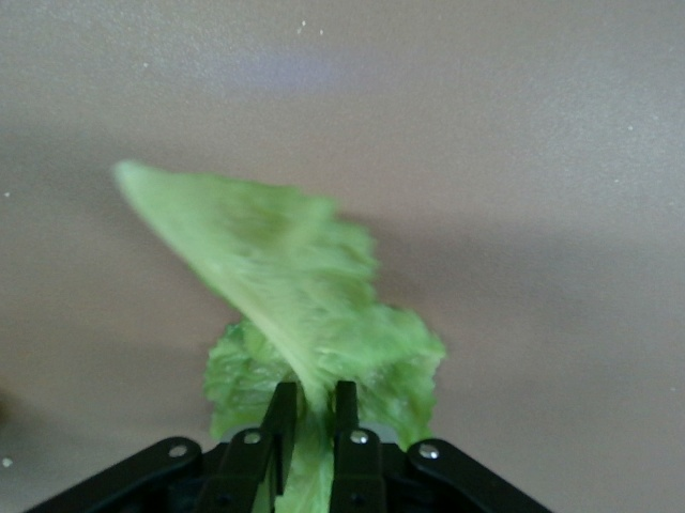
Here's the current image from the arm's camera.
Which is further into the scene, the spot at pixel (106, 484) or the spot at pixel (506, 177)?
Options: the spot at pixel (506, 177) | the spot at pixel (106, 484)
the spot at pixel (506, 177)
Please determine how far apart the spot at pixel (447, 368) and the spot at pixel (506, 177) are.
Options: 76 mm | 36 mm | 162 mm | 345 mm
76 mm
how far away is the spot at pixel (24, 204) from the camera in this shot
Options: 140 mm | 284 mm | 34 mm | 69 mm
140 mm
Please report the distance between the lens and the spot at pixel (174, 491).
Options: 53 mm | 104 mm | 393 mm | 202 mm
104 mm
